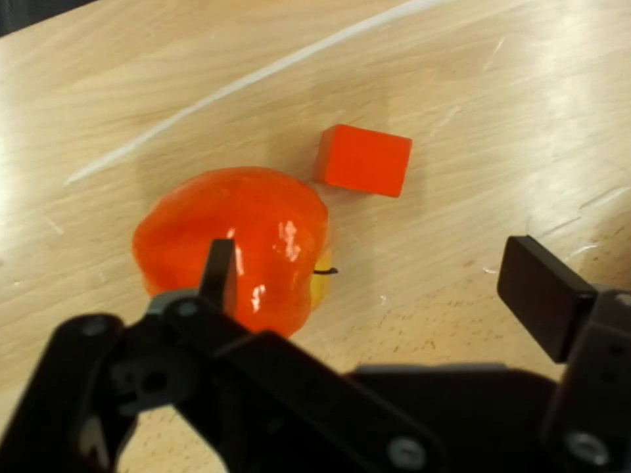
Input: Kindly provide the distance between pixel (169, 177) and the apple located at (250, 226).
[A] 0.080 meters
[B] 0.046 meters
Output: [A]
Input: Is the camera closer to pixel (338, 406) than to the red block located at (368, 161)?
[A] No
[B] Yes
Output: [B]
Input: Which is farther away in this picture, pixel (298, 207) or pixel (169, 177)?
[A] pixel (298, 207)
[B] pixel (169, 177)
Output: [B]
Input: i need the depth for the apple located at (250, 226)
[A] 0.185 meters
[B] 0.343 meters
Output: [A]
